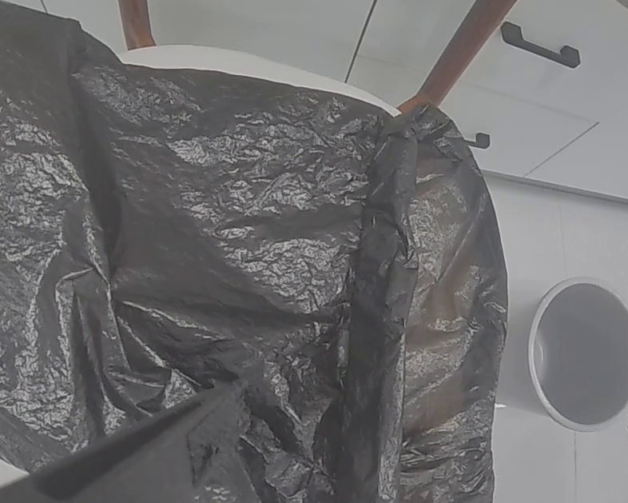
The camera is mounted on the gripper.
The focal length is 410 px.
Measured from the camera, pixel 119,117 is 25 centimetres away.
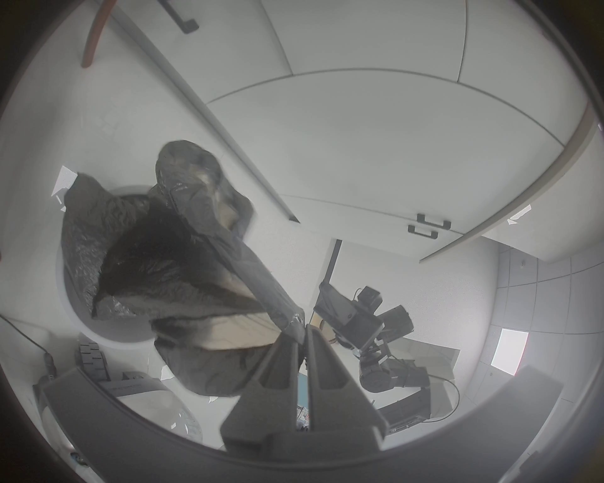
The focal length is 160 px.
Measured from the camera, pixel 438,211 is 33 centimetres away.
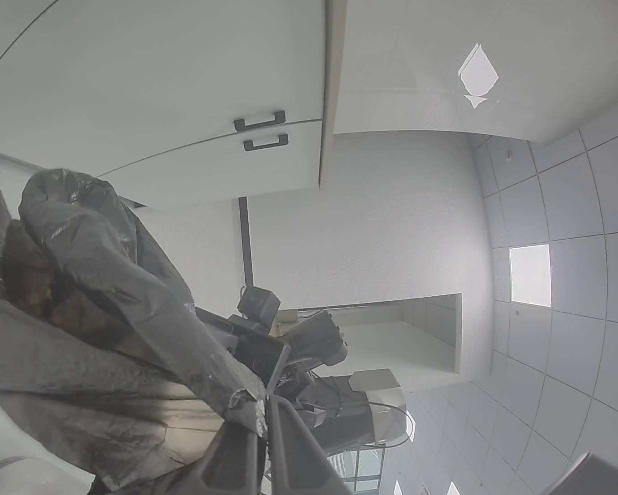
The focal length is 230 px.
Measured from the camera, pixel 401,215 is 227 centimetres away.
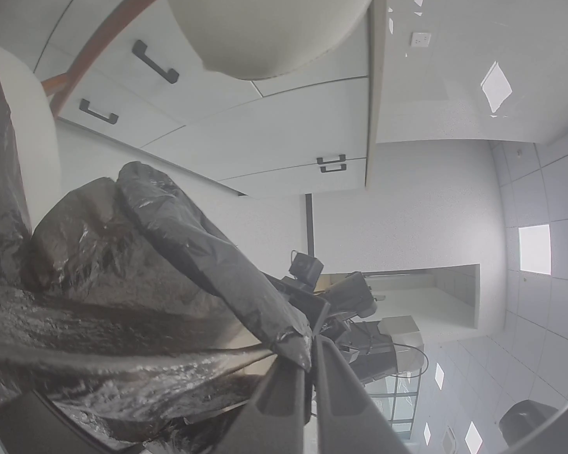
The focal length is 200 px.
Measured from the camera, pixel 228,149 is 61 centimetres away.
